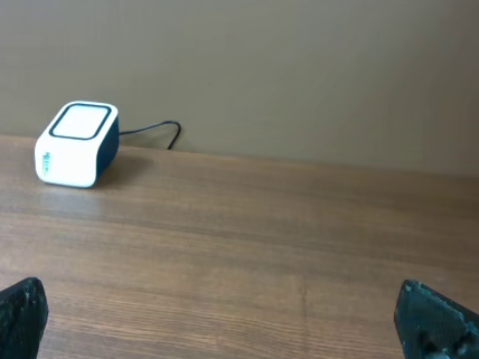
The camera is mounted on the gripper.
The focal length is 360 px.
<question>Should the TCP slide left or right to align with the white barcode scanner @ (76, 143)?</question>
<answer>left</answer>
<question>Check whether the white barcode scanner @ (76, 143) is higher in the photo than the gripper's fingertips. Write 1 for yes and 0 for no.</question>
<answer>1</answer>
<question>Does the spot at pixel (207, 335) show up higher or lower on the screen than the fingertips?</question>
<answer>lower</answer>
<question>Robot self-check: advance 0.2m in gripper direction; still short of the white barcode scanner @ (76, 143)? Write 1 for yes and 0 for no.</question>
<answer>1</answer>
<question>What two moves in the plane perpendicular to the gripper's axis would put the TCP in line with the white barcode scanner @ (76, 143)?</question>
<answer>left: 0.200m and down: 0.110m</answer>
